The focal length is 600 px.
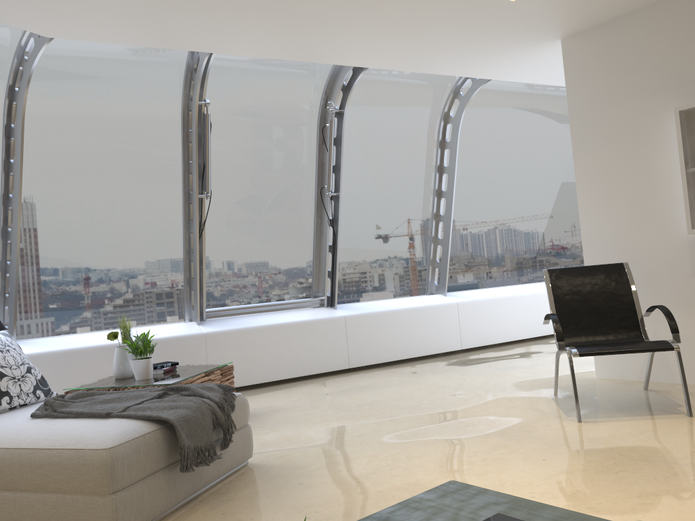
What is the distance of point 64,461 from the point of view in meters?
2.52

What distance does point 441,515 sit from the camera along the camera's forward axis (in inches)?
97.2

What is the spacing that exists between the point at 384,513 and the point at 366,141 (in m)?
4.94

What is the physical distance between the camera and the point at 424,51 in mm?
5159

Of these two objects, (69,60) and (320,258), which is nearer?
(69,60)

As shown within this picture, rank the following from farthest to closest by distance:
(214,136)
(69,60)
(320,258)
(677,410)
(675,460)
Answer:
(320,258) > (214,136) > (69,60) > (677,410) > (675,460)

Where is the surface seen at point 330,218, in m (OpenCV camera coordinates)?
(-0.19, -0.47, 6.71)

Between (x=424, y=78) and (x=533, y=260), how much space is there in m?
3.23

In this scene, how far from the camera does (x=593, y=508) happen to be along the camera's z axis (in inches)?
95.8

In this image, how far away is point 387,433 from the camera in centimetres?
388

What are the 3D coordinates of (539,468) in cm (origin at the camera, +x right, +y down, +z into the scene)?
(94, 103, 297)

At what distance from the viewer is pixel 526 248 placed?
8.37m

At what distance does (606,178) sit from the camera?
4920 millimetres

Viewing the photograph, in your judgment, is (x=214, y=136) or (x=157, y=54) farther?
(x=214, y=136)

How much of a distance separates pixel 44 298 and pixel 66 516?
11.8ft

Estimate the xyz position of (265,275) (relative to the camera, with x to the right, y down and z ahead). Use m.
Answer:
(-0.90, 0.16, 6.61)

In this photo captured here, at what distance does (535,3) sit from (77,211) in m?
4.30

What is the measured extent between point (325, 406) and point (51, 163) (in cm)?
326

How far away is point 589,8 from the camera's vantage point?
457 cm

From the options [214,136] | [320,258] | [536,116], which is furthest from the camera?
[536,116]

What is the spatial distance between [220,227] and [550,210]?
4.71 m

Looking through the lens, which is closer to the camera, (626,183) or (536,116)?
(626,183)

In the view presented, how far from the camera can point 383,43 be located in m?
4.88
